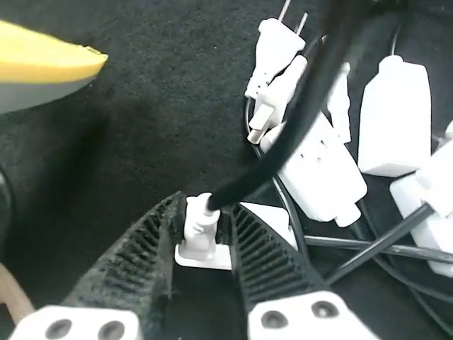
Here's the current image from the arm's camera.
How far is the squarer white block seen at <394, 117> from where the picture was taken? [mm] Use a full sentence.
The distance between the lens and the squarer white block seen at <394, 117> is 139 mm.

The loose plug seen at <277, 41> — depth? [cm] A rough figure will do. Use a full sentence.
Measured from the camera, the loose plug seen at <277, 41> is 16 cm away.

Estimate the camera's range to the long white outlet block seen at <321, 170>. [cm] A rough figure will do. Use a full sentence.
From the lens, the long white outlet block seen at <321, 170> is about 14 cm away.

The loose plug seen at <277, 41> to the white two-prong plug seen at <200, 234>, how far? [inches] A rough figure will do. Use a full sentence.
The white two-prong plug seen at <200, 234> lies at a distance from the loose plug seen at <277, 41> of about 4 in.

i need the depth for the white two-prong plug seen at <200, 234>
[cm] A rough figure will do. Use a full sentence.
The white two-prong plug seen at <200, 234> appears at a camera distance of 12 cm.

